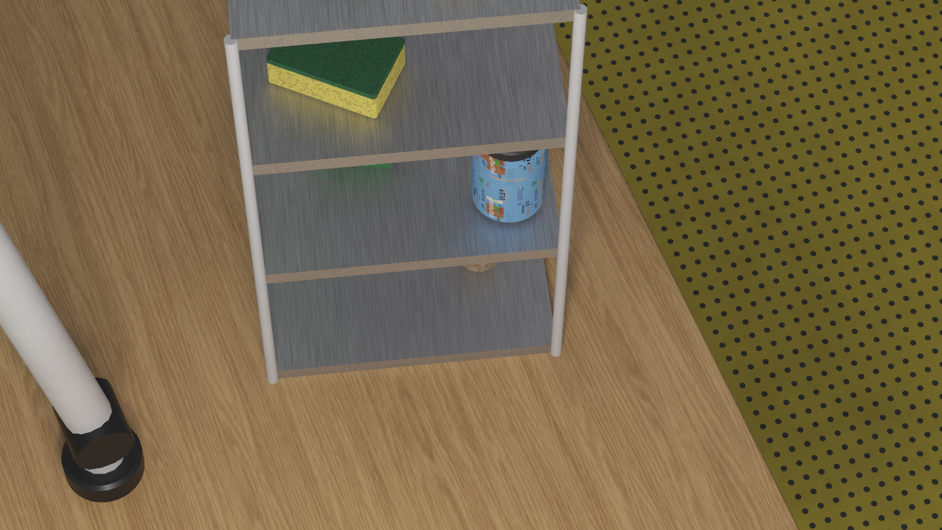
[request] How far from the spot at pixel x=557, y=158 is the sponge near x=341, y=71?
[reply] About 0.5 meters
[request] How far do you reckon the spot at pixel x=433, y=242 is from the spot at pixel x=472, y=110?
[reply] About 0.2 meters
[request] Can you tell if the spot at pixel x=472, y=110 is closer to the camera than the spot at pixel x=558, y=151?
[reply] Yep
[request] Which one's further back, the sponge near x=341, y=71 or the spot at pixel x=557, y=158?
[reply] The spot at pixel x=557, y=158
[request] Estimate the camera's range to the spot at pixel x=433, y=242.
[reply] About 2.5 meters
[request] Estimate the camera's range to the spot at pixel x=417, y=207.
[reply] About 2.6 meters
